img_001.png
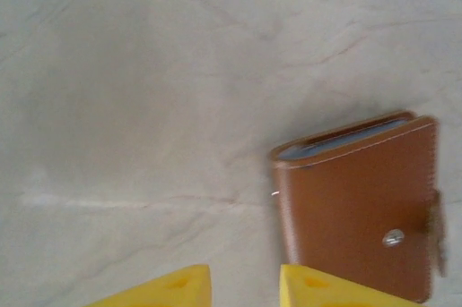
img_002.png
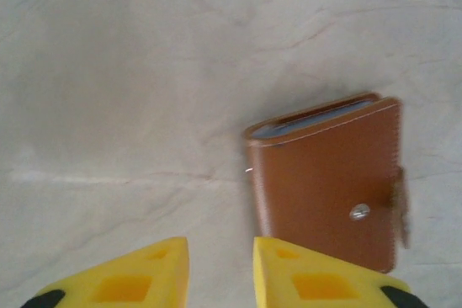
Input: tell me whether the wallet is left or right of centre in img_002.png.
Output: right
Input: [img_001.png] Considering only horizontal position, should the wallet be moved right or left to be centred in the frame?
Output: left
